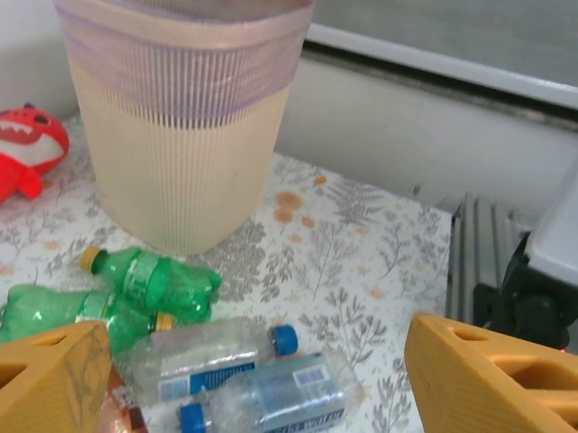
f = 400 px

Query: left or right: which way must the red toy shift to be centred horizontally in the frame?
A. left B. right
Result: B
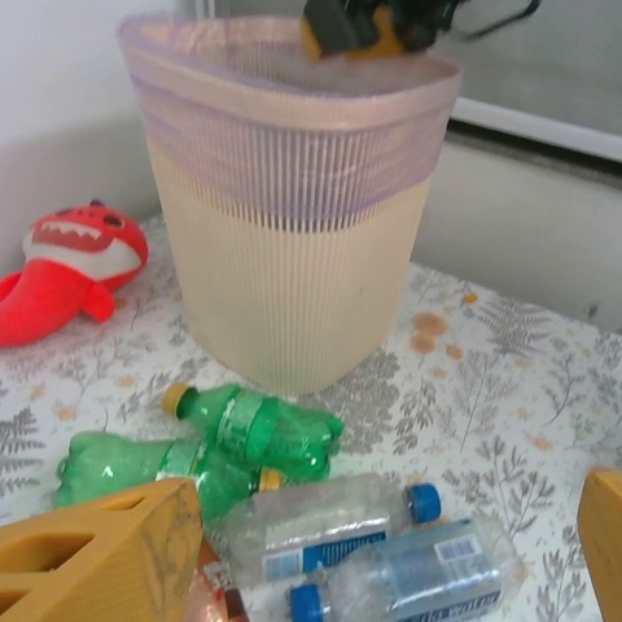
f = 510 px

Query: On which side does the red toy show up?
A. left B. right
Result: A
